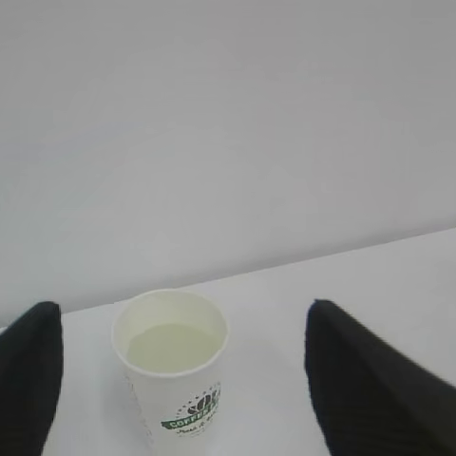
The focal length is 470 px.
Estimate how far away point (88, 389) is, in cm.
44.1
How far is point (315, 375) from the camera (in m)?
0.11
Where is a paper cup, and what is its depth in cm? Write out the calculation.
Pixel: (178, 403)
Edges: (125, 372), (218, 372)
Apparent size = 218 − 125 = 93 px
Actual size ≈ 6.3 cm
Distance from the camera = focal length × actual size / apparent size = 470 × 6.3 / 93 = 31.8 cm
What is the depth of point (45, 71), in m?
0.42
